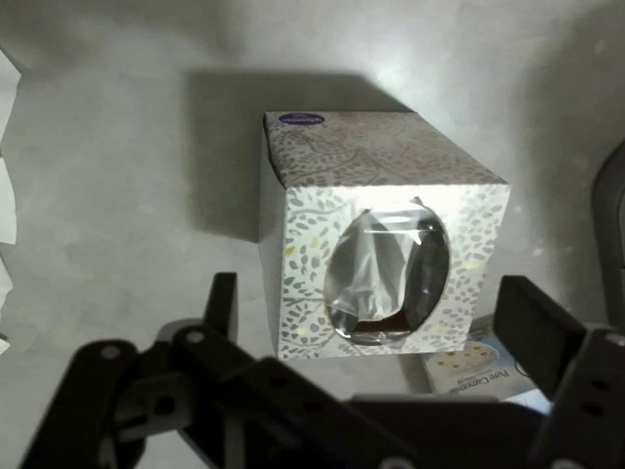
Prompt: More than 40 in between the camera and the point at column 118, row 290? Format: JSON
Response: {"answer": false}

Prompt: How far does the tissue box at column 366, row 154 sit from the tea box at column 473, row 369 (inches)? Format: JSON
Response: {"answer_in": 10.3}

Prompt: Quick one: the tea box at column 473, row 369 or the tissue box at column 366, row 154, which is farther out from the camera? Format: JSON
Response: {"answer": "tea box"}

